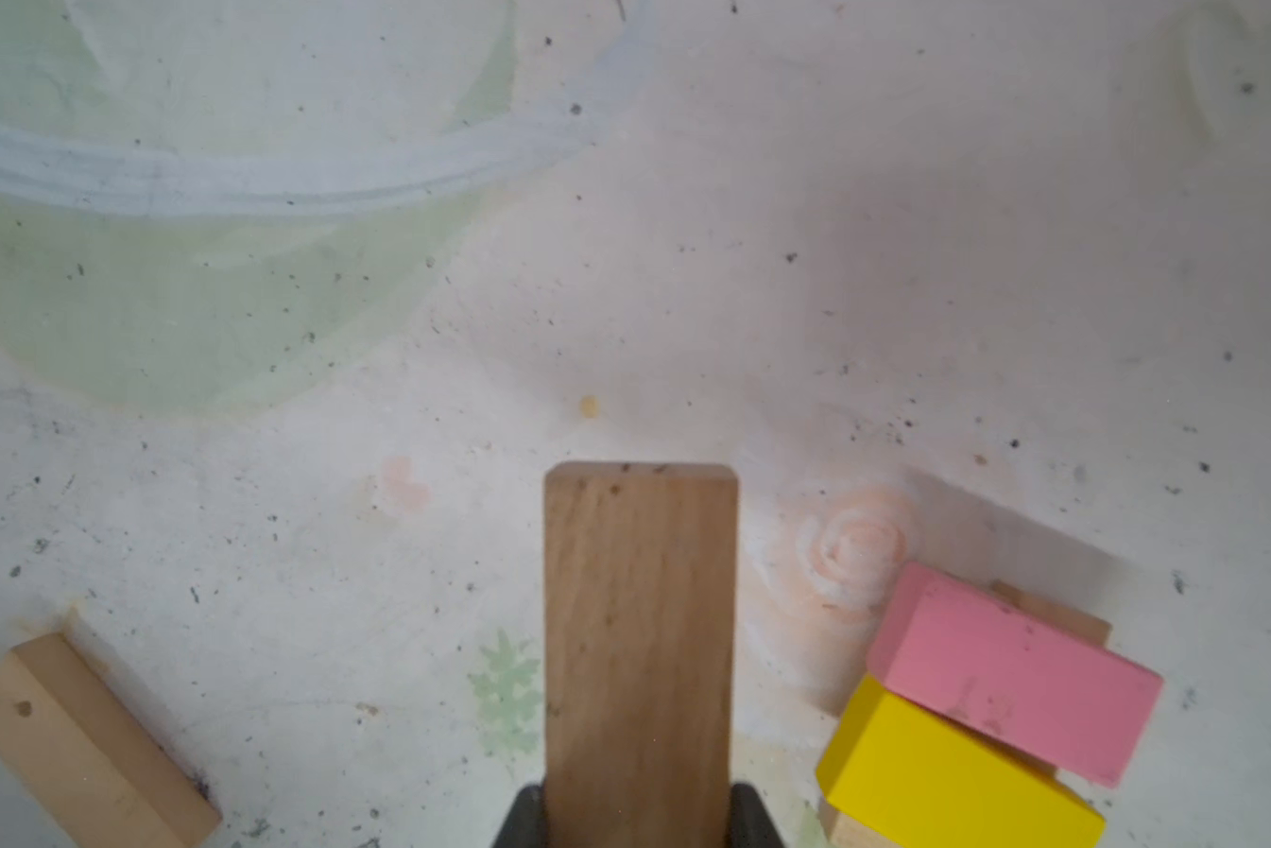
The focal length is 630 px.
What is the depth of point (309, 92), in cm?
18.5
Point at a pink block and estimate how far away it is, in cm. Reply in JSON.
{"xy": [1016, 679], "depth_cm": 15.2}
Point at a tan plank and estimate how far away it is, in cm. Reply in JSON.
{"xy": [638, 522], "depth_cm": 7.9}
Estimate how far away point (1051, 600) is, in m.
0.167
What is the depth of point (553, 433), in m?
0.185
